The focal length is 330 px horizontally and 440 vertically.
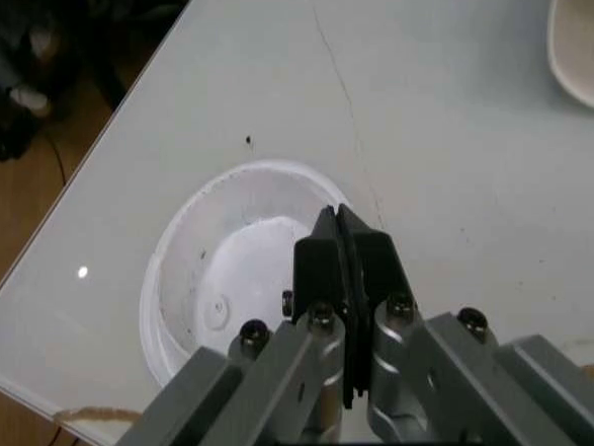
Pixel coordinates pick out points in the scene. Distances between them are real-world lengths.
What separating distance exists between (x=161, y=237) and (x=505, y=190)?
0.562ft

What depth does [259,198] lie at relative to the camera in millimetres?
172

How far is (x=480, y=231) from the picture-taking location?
141 mm

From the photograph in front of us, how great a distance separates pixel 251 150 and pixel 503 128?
134mm

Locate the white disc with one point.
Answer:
(223, 272)

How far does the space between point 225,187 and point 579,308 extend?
0.158 metres

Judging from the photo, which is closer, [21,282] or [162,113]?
[21,282]

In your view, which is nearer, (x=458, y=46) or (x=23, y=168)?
(x=458, y=46)

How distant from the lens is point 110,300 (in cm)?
16.4

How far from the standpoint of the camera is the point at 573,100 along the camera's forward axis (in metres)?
0.161

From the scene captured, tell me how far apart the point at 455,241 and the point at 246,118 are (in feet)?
0.431

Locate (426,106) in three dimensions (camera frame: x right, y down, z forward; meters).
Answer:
(0.072, -0.048, 0.179)

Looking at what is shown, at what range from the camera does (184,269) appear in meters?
0.169

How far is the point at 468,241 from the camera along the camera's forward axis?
140 mm

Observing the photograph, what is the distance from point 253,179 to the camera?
6.70 inches

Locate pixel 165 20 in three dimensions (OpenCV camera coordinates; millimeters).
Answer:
(-638, -736, 1576)

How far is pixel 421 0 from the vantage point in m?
0.222

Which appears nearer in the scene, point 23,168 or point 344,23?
point 344,23
